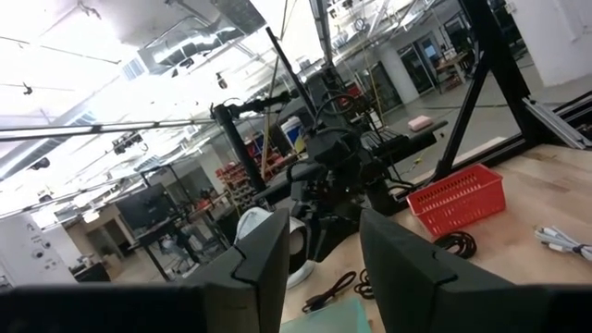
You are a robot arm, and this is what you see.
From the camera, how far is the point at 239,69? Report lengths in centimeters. 436.0 cm from the camera.
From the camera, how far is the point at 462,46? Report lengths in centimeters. 433.6 cm from the camera.
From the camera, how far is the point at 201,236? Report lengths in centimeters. 386.4 cm from the camera.
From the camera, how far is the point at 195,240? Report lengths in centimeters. 381.9 cm from the camera.
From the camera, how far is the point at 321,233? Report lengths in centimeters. 50.7 cm from the camera.
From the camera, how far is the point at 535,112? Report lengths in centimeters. 61.3 cm from the camera.
